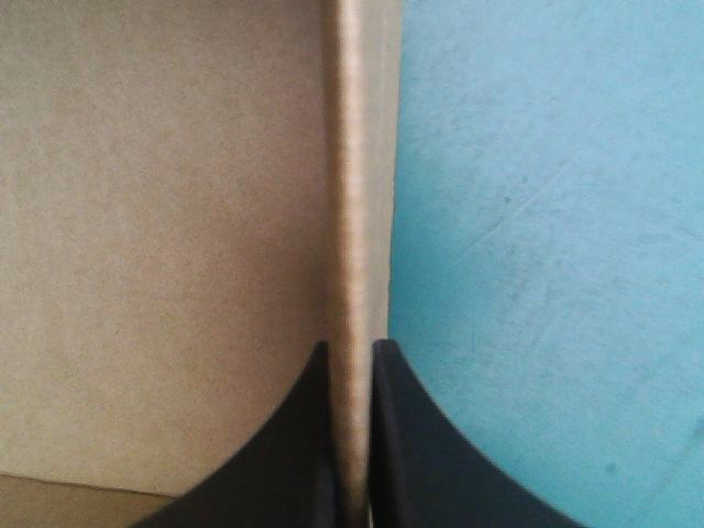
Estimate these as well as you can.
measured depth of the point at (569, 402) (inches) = 8.5
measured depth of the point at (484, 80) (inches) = 7.8
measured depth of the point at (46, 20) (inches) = 7.1
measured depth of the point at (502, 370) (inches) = 8.5
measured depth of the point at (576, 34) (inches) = 7.6
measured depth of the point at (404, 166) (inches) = 8.1
